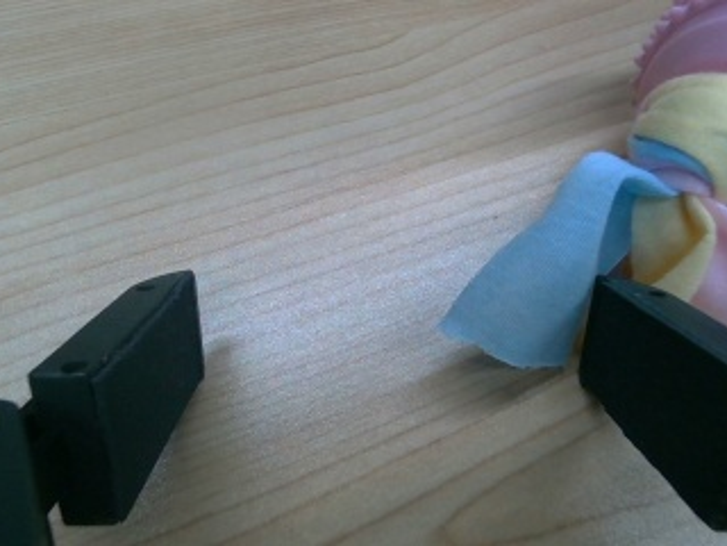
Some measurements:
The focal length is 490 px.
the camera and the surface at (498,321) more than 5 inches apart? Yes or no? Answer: No
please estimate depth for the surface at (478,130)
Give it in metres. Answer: 0.135 metres
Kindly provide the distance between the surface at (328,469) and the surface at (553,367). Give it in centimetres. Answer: 5.1 centimetres
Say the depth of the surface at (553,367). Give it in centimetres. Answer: 10.4 centimetres
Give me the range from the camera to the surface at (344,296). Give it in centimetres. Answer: 11.0 centimetres
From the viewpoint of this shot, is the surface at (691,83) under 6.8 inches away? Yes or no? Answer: Yes
